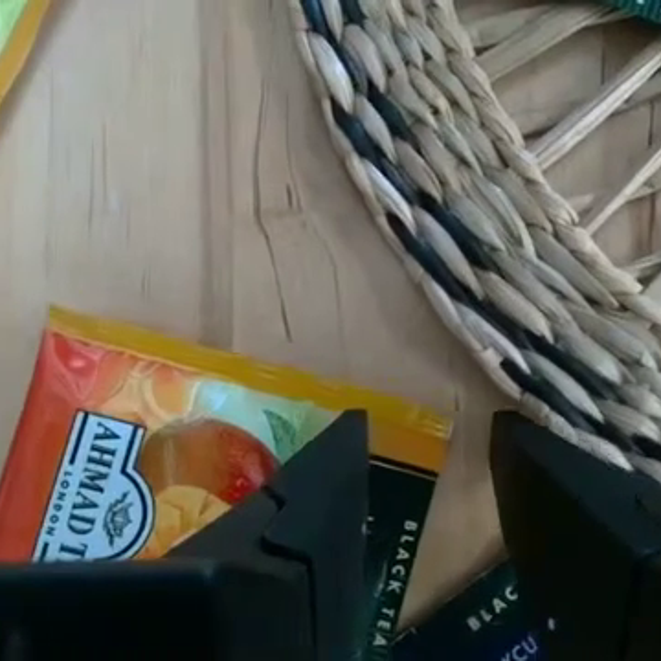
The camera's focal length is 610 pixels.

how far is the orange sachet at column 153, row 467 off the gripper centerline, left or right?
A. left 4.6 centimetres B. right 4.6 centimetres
A. left 4.6 centimetres
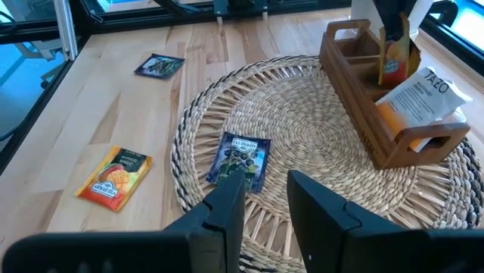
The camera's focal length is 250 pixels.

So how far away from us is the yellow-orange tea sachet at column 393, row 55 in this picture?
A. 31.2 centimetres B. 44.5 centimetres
A. 31.2 centimetres
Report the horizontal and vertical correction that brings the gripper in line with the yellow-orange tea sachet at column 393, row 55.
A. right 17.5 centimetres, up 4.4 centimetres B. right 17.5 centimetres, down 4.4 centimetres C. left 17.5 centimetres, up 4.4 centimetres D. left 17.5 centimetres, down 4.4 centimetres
A. right 17.5 centimetres, up 4.4 centimetres
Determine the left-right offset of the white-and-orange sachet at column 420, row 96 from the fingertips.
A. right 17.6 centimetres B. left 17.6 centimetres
A. right 17.6 centimetres
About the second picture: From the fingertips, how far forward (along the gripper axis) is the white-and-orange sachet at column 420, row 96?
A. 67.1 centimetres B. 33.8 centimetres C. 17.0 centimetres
C. 17.0 centimetres
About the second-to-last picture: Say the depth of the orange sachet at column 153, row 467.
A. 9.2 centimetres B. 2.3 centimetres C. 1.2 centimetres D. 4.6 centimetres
A. 9.2 centimetres
